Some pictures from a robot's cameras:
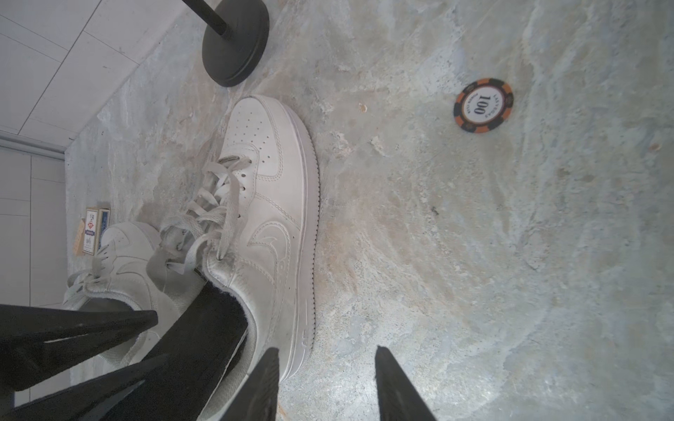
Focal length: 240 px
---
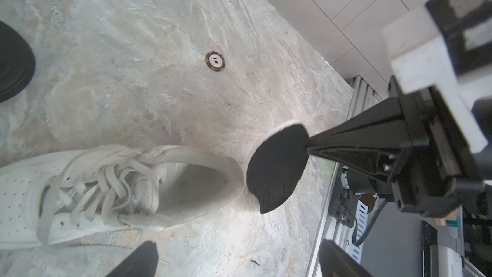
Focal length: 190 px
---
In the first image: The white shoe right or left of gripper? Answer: left
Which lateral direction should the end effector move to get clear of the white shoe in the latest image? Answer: right
